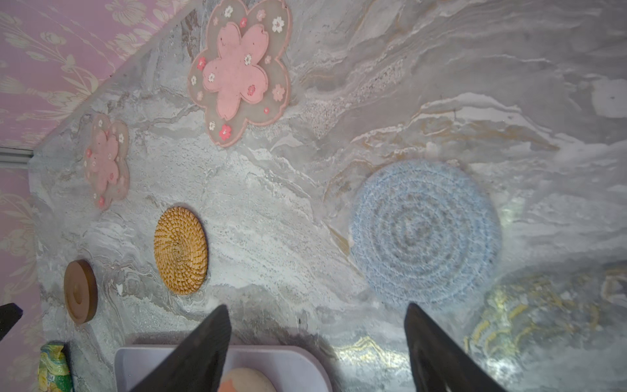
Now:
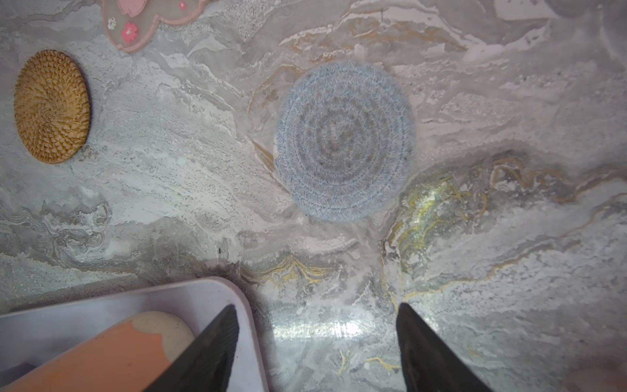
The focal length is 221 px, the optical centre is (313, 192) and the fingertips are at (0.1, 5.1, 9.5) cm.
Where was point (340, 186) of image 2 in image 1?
[418, 279]
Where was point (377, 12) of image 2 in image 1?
[450, 112]
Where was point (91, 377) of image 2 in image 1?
out of view
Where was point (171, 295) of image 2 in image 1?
[259, 356]
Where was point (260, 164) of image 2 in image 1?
[335, 247]
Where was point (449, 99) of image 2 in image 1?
[540, 200]
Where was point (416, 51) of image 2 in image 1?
[496, 149]
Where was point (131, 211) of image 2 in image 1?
[225, 275]
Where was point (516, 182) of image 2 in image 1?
out of view
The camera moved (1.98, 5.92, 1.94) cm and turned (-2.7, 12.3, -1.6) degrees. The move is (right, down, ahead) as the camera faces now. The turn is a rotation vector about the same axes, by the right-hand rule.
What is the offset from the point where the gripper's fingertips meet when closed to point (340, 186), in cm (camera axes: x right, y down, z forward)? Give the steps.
In image 1: (418, 279)
Lens distortion: small, but non-square pixels can throw off triangulation
Depth by eye ≈ 16.8 cm
Right of the camera = (x - centre x) · depth / focal length = (340 - 313) · 16.8 / 221 = 2.1 cm
Down from the camera = (y - centre y) · depth / focal length = (186 - 192) · 16.8 / 221 = -0.5 cm
From the fingertips = (right, down, depth) - fingertips = (2.1, -0.5, 16.8) - (0.1, 5.1, 9.5) = (2.0, -5.6, 7.3) cm
Between the fingers? no
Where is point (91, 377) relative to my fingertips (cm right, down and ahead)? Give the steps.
In image 1: out of view, so can't triangulate
Depth by eye ≈ 13.8 cm
Right of the camera ≈ -13.9 cm
Down from the camera ≈ 10.8 cm
From the fingertips = (right, down, depth) - fingertips = (-13.9, 10.8, 13.8) - (0.1, 5.1, 9.5) = (-14.0, 5.7, 4.3) cm
Between the fingers? no
